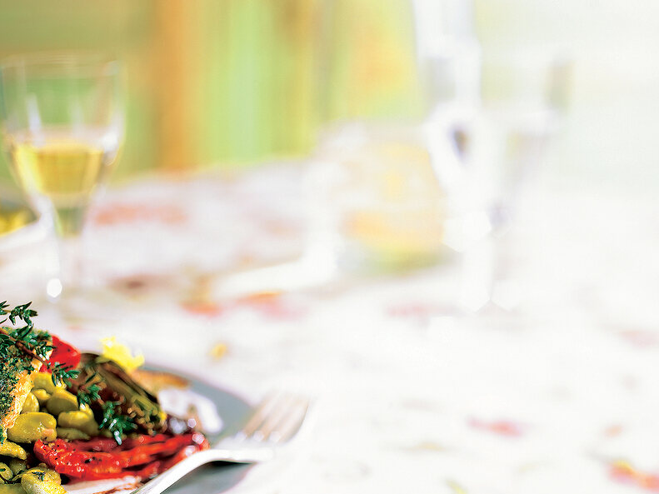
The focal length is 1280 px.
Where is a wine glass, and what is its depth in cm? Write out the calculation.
Pixel: (61, 143)
Edges: (59, 53), (67, 295)
Span in the image = √((67 - 59)² + (295 - 53)²) = 242 px
Actual span ≈ 19.1 cm
Depth = focal length × actual span / span in the image = 1280 × 19.1 / 242 = 101.0 cm
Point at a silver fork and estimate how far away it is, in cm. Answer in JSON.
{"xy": [230, 447], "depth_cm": 72.3}
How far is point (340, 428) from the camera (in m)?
0.88
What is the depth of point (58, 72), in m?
1.00
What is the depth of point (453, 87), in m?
1.11
